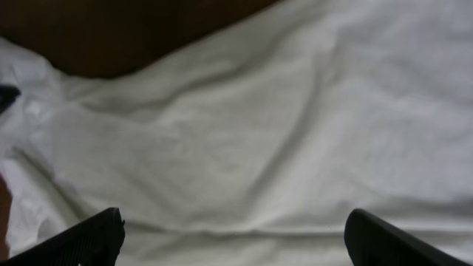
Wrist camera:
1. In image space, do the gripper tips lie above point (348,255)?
Yes.
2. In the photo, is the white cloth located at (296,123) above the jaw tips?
Yes.
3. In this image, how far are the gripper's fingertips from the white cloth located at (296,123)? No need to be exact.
126mm.
